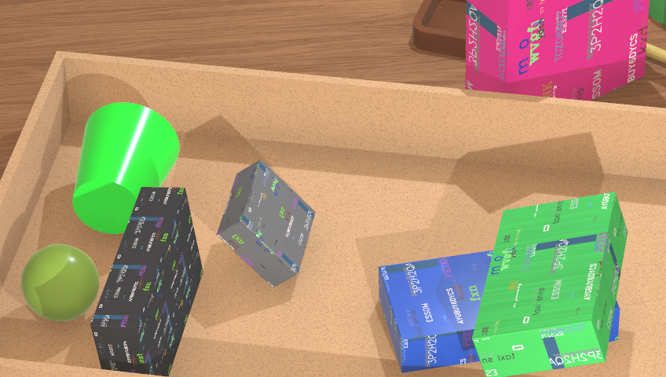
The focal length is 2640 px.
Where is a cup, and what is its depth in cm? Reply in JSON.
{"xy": [121, 162], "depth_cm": 223.2}
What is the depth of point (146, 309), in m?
2.070
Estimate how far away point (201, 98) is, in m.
2.351
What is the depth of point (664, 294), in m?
2.200
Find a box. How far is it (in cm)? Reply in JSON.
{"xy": [266, 223], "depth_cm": 220.0}
